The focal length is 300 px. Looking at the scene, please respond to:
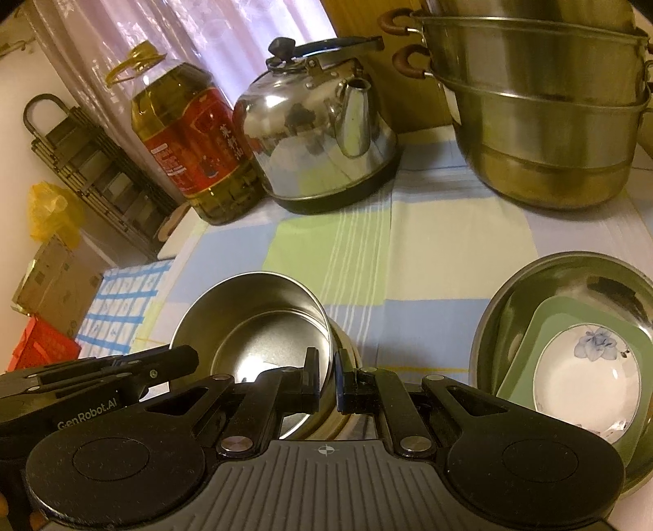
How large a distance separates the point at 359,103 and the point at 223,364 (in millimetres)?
270

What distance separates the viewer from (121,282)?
1238mm

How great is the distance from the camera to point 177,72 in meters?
0.342

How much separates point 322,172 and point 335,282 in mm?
151

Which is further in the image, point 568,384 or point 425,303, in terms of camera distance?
point 425,303

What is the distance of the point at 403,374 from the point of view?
258mm

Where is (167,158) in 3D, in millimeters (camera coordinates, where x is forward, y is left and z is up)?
(412, 254, 199)

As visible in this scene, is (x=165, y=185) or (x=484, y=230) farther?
(x=165, y=185)

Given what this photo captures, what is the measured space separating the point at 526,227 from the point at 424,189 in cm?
15.0

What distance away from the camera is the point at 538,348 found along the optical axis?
21.1cm

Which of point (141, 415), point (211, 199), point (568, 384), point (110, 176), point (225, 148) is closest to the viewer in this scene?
point (141, 415)

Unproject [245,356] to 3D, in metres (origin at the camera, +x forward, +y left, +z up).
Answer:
(0.202, 0.056, -0.051)

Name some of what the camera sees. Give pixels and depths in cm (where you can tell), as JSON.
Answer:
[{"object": "white flowered saucer", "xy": [588, 380]}, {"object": "wide steel dish", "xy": [531, 286], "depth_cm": 22.1}, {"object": "green square plate", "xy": [531, 355], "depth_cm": 21.1}, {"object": "steel bowl", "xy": [261, 319], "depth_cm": 20.9}]

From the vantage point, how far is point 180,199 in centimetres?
204.9

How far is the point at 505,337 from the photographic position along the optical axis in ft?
0.699

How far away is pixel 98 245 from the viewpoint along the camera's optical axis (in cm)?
158.0

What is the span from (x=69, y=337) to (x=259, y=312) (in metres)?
1.579

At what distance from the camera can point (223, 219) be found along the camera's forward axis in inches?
20.44
